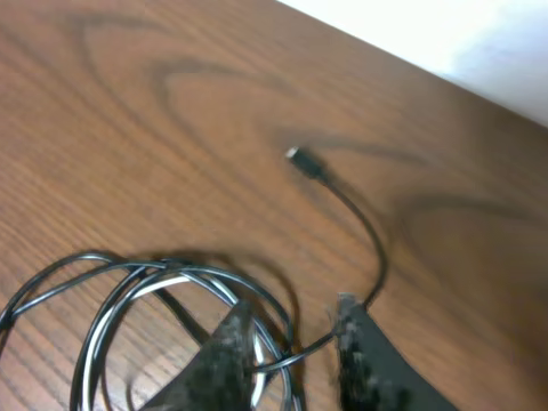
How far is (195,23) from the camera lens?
296mm

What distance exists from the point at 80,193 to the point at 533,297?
310 mm

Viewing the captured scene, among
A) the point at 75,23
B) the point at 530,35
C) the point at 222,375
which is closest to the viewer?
the point at 222,375

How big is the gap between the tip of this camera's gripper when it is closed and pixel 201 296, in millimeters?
156

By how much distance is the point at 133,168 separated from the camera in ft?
0.877

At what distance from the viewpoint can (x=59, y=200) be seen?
26.5cm

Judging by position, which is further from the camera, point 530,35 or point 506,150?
point 506,150

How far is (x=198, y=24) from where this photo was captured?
0.296 metres

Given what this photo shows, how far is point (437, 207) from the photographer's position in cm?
24.5

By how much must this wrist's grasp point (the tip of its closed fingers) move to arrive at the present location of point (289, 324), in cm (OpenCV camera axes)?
(0.6, 4.0, 13.5)

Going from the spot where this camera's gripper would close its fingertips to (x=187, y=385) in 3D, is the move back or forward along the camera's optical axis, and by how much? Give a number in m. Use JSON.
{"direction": "back", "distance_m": 0.037}

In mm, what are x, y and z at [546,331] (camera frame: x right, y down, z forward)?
(168, 78, 220)

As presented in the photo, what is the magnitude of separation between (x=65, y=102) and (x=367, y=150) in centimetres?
22.9

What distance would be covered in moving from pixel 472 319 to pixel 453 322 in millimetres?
12

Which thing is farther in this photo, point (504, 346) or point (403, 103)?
point (403, 103)

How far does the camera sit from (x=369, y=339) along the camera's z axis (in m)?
0.071

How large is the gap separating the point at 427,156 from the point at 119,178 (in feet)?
0.714

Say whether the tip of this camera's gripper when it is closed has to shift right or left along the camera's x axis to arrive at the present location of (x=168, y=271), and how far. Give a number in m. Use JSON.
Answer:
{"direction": "left", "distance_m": 0.070}

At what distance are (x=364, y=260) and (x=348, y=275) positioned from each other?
0.014 meters

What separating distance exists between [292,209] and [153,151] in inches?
4.31

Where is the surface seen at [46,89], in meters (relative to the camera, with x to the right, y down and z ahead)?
(-0.175, -0.089, 0.289)

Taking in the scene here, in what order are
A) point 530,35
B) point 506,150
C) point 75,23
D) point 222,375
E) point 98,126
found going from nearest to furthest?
point 222,375, point 530,35, point 506,150, point 98,126, point 75,23

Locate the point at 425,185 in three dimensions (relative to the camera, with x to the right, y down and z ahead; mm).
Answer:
(104, -14, 250)

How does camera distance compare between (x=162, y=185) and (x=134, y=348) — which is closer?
(x=134, y=348)

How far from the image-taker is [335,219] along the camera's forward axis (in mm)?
248

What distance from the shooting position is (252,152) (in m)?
0.264

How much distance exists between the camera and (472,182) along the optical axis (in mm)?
248
